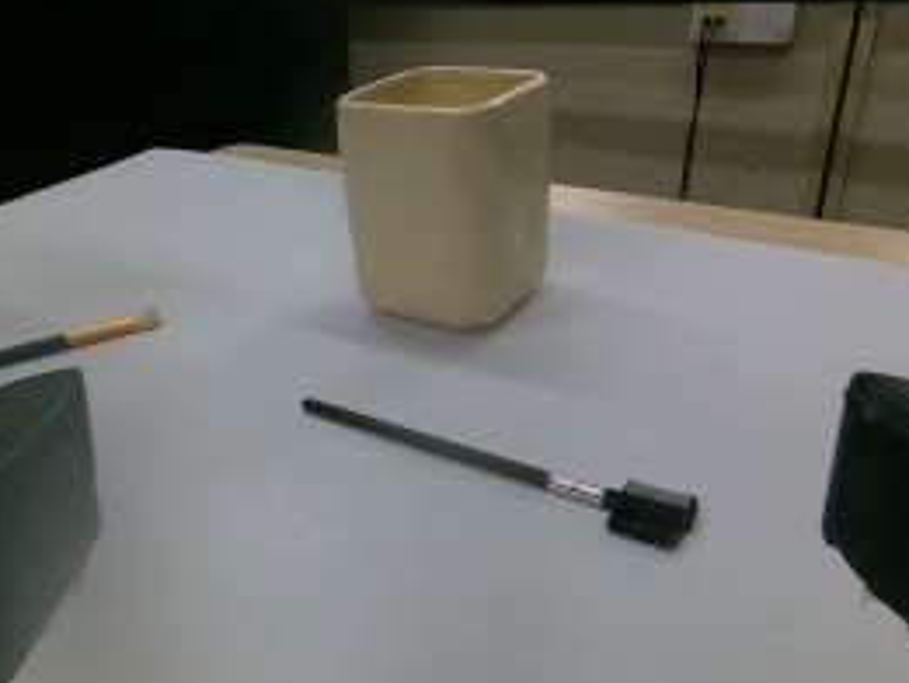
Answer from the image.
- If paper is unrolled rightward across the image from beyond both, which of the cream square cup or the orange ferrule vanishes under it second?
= the cream square cup
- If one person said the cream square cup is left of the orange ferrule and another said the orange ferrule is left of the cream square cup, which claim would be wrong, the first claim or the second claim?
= the first claim
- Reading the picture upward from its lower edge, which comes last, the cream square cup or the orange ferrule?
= the cream square cup
